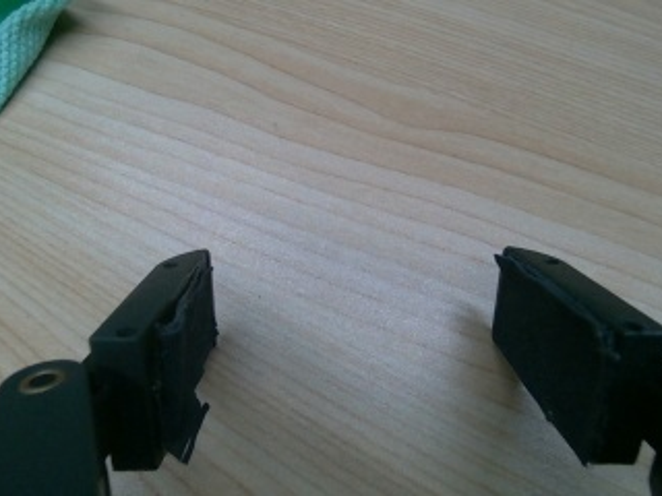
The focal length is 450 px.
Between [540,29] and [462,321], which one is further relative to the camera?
[540,29]

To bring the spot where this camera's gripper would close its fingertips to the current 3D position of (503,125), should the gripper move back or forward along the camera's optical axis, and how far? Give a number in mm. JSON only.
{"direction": "forward", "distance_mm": 28}

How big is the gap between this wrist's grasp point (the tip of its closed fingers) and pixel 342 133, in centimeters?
4.9

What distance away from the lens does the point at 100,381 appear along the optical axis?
0.060 metres

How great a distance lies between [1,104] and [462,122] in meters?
0.146

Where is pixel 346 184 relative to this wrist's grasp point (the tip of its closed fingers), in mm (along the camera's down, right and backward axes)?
(-24, -1, -15)

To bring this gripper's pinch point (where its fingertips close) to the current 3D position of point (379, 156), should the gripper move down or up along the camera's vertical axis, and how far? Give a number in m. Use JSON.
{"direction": "up", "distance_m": 0.034}

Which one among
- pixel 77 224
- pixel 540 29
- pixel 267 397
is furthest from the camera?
pixel 540 29

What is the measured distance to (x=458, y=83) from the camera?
0.150m

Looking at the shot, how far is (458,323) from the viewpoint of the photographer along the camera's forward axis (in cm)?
10.8

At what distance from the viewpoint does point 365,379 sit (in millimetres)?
101

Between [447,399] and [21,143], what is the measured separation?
14.1 cm

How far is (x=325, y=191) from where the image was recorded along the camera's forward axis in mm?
127

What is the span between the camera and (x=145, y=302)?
68mm

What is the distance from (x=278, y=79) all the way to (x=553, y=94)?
0.297 ft

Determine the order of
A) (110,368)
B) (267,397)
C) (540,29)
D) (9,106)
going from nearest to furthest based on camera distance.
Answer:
(110,368) < (267,397) < (9,106) < (540,29)

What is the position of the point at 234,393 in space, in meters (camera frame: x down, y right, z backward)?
(0.032, -0.021, -0.098)

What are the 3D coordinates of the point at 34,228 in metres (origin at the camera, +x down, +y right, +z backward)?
(-0.005, -0.080, -0.118)

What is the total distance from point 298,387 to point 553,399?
51 millimetres

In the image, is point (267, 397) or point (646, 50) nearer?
point (267, 397)

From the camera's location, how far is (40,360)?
10.1 centimetres

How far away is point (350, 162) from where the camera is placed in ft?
0.434

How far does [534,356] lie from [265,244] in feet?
0.223

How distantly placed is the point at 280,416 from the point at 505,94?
0.122 meters

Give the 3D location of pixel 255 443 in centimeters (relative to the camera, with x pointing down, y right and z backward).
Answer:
(4.1, -1.6, -9.3)

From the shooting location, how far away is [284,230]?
0.393 feet
